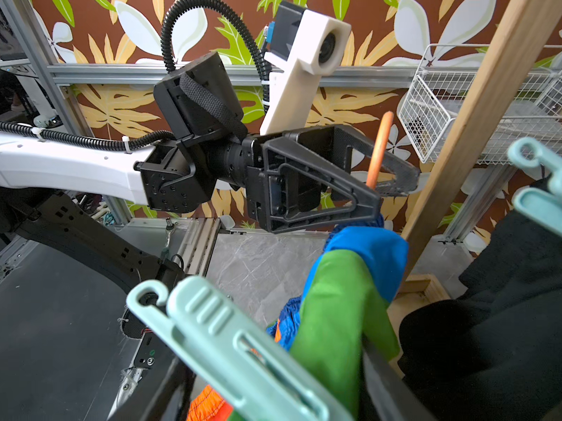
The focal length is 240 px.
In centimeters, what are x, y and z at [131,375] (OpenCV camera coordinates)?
(-28.6, 29.2, 43.0)

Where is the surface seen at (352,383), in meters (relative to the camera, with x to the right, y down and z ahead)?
(0.021, 0.048, 0.072)

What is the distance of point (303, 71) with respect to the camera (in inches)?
7.14

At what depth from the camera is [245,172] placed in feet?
0.662

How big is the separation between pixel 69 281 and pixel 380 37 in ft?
2.843

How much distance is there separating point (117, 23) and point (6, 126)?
0.299 m

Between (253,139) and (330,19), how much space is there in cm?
9.0

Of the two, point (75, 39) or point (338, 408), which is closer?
point (338, 408)

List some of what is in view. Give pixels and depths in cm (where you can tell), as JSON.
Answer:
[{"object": "hook", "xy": [380, 145], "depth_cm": 17.8}, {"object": "mint clothespin", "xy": [239, 347]}]

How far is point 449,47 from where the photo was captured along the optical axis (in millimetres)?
463

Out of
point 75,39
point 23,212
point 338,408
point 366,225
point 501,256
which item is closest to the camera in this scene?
point 338,408

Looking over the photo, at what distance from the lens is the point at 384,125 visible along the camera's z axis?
0.597ft

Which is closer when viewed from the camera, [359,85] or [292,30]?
[292,30]

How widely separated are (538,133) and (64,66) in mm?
866

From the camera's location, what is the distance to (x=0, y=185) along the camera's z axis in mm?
258

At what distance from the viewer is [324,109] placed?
0.532m

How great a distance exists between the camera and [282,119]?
202 millimetres

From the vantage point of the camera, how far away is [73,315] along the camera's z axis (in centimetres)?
50.3
